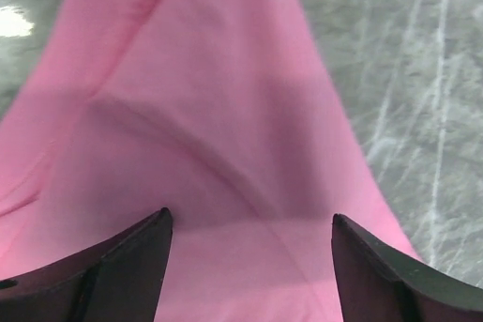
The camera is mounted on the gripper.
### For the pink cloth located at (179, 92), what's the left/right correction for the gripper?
2.7cm to the left.

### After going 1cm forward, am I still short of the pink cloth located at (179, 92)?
Yes.

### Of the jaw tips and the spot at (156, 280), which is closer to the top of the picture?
The jaw tips.

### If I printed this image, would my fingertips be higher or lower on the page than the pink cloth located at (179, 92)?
Lower.

